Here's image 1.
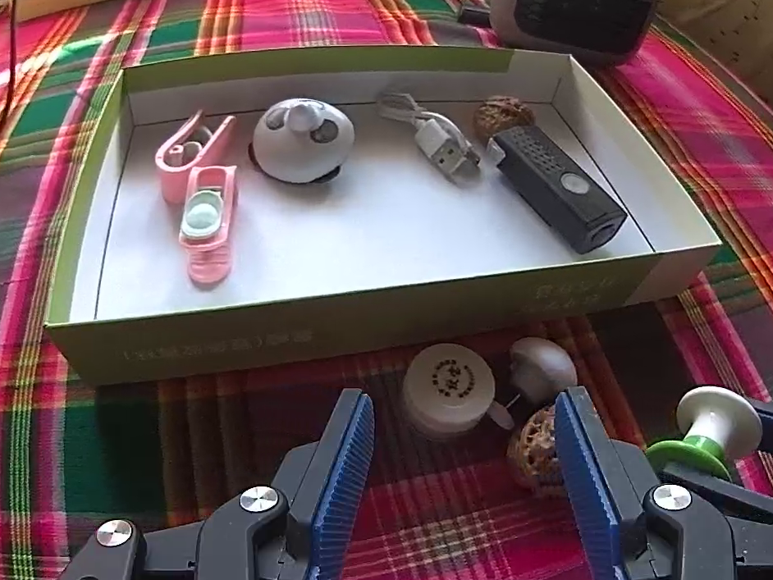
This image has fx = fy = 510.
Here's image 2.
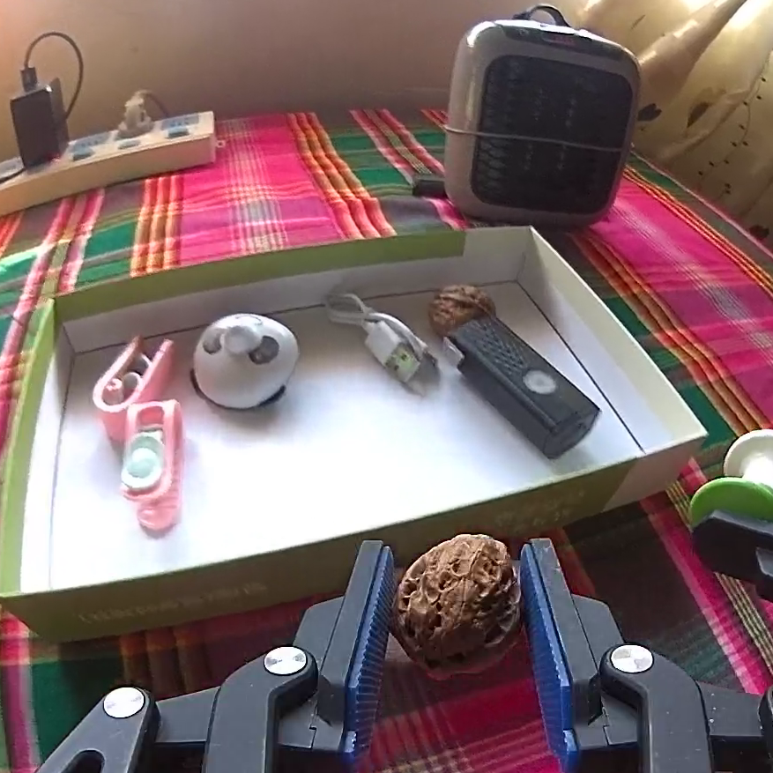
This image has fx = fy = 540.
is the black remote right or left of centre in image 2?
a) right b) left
a)
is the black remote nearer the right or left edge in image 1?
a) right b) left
a)
